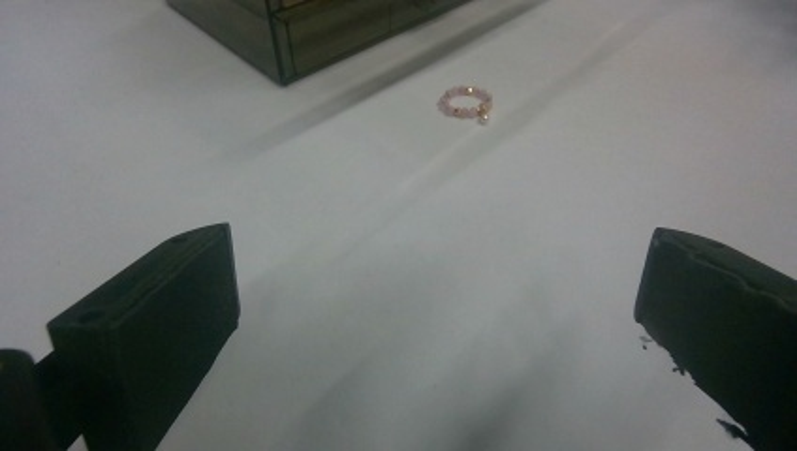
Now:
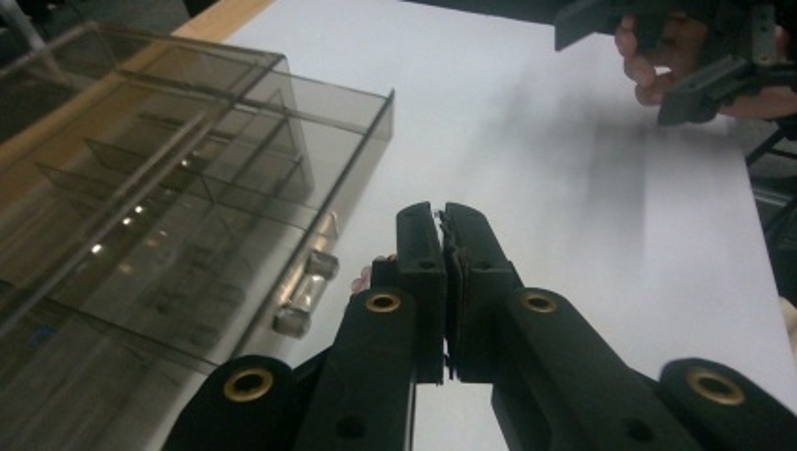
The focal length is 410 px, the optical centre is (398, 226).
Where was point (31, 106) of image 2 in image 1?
out of view
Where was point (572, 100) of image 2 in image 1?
out of view
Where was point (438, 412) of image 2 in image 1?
[599, 112]
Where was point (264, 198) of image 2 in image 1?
out of view
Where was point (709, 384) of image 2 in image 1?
on the gripper
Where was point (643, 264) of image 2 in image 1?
out of view
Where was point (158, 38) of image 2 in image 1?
out of view
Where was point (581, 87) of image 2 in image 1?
out of view
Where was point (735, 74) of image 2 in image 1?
moved
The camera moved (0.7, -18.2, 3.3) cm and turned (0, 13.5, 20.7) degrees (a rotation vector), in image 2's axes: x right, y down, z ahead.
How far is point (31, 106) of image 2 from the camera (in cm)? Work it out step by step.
Match in image 1: out of view, so can't triangulate
Estimated depth ≈ 22.3 cm
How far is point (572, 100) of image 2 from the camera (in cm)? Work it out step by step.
Match in image 1: out of view, so can't triangulate
Estimated depth ≈ 37.4 cm
